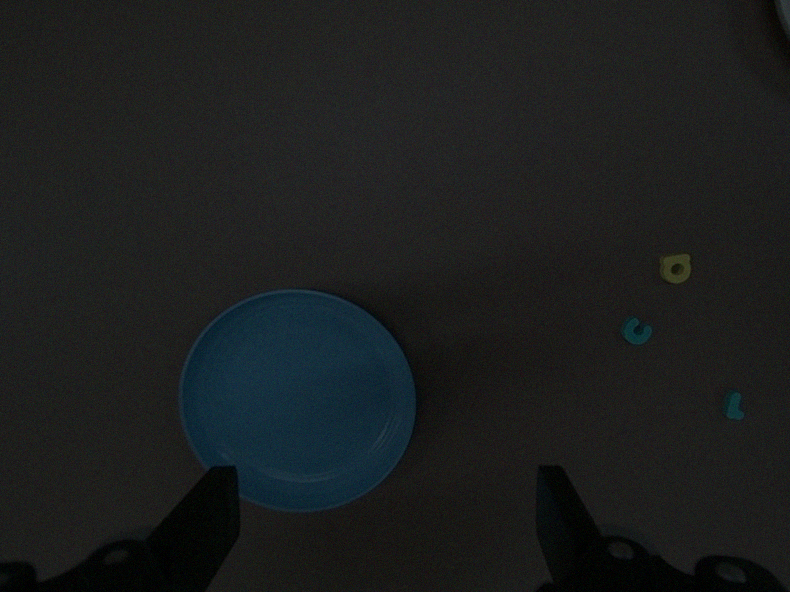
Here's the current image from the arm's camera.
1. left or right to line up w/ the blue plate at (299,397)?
left
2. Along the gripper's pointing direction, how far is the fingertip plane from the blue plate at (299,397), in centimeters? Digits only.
27.3
